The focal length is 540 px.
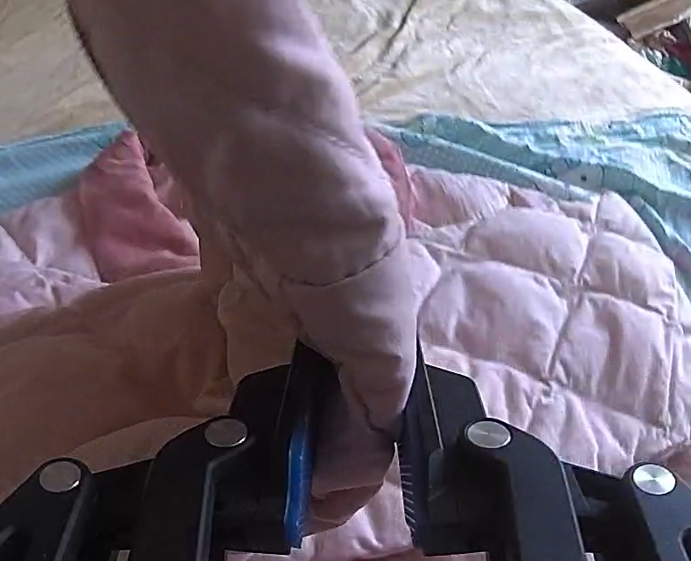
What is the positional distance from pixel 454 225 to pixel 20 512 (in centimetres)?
30.4

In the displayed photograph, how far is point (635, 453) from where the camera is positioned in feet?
0.77

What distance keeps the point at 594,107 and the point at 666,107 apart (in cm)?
13.3

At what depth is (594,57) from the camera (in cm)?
70.1

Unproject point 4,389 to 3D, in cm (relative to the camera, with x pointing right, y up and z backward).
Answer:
(-11.9, -4.3, -16.1)

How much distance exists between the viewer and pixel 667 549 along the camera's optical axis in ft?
0.17

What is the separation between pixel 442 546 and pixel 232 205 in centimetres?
5.7

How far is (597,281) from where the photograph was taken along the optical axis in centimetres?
30.0

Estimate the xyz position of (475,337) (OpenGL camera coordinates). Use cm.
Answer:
(6.6, -3.0, -27.0)

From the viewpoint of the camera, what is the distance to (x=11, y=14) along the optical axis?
0.69 meters

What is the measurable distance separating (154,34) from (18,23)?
0.86 metres

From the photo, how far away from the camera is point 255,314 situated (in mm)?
117

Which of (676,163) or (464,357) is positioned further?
(676,163)

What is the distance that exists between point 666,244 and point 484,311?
9.74 inches

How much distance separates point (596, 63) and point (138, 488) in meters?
0.81

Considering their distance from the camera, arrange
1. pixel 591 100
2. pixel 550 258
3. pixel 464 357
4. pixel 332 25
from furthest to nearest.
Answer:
pixel 332 25 > pixel 591 100 > pixel 550 258 > pixel 464 357

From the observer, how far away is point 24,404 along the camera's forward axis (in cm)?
15.6

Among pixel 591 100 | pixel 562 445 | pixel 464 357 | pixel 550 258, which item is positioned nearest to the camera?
pixel 562 445

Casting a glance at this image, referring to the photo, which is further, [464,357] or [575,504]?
[464,357]

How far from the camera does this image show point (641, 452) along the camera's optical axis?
0.23 meters

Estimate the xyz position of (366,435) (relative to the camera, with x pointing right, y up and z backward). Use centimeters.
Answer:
(0.4, -2.8, -9.3)

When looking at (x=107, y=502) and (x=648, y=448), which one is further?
(x=648, y=448)

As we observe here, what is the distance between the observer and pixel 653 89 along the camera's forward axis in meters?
0.65
